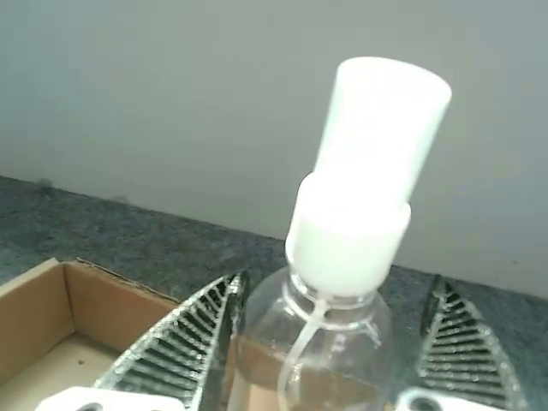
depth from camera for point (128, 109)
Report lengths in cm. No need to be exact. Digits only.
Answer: 27
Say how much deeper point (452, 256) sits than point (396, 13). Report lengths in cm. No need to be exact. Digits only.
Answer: 6
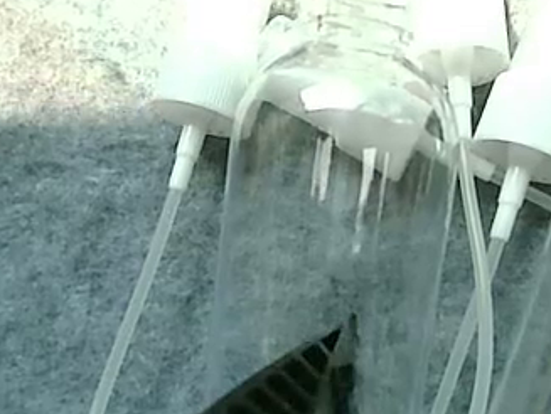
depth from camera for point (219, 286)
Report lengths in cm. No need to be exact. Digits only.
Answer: 18
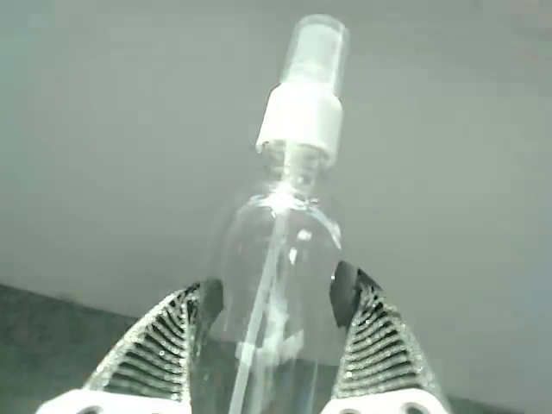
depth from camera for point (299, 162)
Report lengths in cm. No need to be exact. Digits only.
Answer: 13
